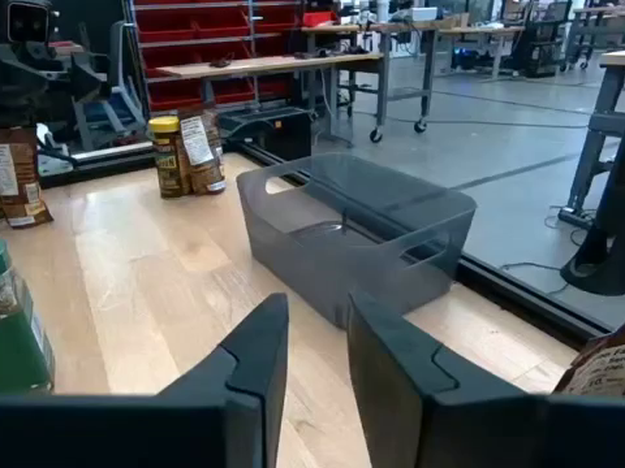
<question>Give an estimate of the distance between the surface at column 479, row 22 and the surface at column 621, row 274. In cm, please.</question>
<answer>393.4 centimeters</answer>
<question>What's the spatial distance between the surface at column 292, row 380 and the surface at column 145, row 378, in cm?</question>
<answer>10.4 centimeters</answer>
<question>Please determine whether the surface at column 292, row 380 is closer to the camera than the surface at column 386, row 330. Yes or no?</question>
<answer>No</answer>
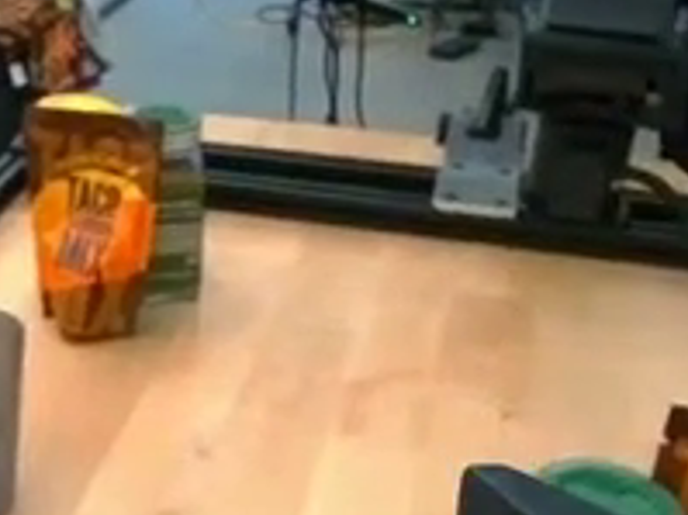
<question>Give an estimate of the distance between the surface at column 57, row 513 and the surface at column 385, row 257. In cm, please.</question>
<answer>31.7 centimeters</answer>
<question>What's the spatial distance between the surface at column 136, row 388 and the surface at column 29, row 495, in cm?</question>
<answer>10.0 centimeters</answer>
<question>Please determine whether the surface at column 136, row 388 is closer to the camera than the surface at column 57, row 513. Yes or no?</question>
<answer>No</answer>
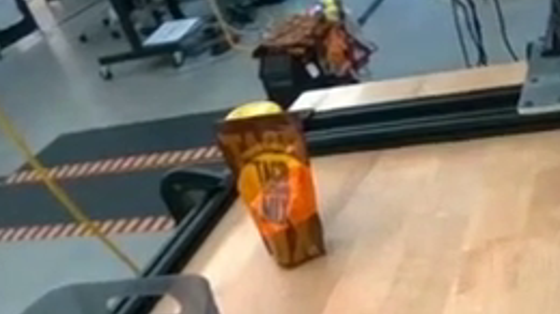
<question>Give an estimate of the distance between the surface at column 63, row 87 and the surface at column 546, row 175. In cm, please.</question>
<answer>511.7 centimeters</answer>
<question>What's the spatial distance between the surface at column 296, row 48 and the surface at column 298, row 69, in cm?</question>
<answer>10.9 centimeters</answer>
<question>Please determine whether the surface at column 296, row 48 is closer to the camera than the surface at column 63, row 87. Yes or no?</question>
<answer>Yes</answer>
